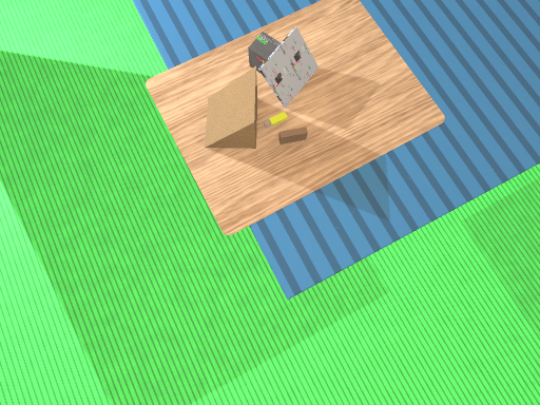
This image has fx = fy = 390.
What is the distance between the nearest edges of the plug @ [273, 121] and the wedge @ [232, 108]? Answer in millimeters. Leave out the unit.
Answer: 15
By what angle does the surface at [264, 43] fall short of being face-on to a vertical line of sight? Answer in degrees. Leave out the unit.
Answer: 0
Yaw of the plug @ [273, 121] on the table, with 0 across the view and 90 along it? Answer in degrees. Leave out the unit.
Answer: 28
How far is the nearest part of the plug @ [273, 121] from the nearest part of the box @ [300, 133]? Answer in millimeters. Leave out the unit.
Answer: 34
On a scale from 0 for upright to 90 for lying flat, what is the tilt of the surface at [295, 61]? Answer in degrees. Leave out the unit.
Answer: 40
